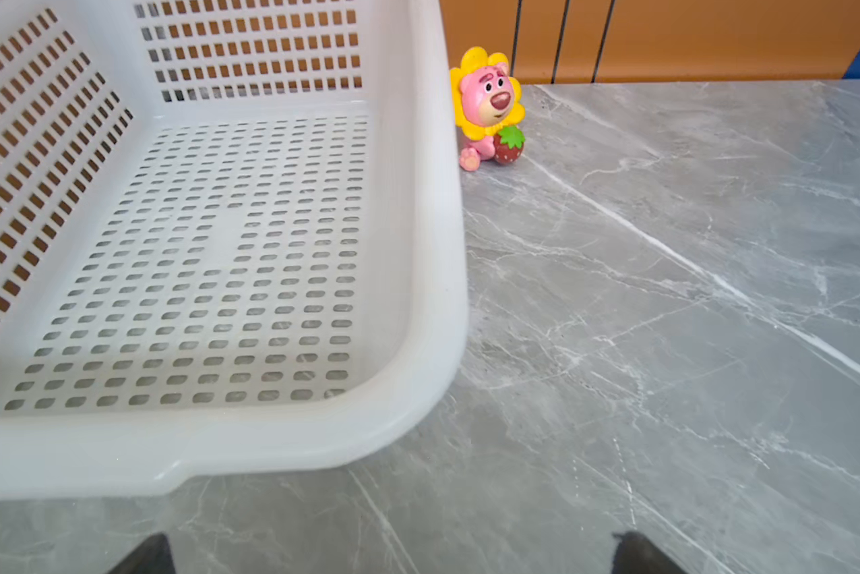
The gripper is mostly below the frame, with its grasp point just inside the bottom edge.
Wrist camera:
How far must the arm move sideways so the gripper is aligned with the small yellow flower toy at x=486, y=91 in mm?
61 right

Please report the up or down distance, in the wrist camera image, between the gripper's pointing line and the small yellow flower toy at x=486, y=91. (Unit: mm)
70 up

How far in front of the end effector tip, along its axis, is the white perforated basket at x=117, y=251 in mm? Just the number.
210

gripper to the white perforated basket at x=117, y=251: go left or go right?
left

